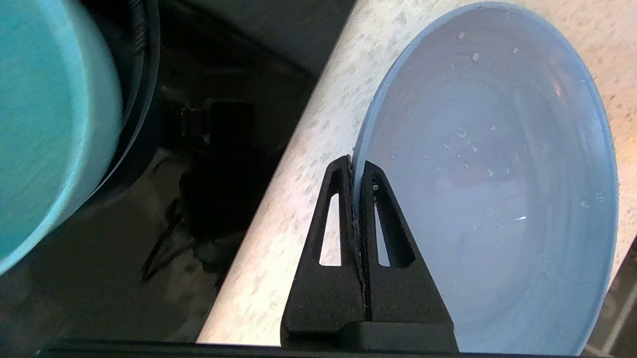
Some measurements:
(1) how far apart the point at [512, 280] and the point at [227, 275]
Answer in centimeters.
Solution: Around 17.7 cm, point to point.
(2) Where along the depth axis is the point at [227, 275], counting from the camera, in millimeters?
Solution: That's 166 mm.
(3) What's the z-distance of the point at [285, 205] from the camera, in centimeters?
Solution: Roughly 16.9 cm from the viewpoint.
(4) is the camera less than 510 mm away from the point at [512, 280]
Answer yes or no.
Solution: yes
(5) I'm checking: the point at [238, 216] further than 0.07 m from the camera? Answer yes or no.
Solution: yes
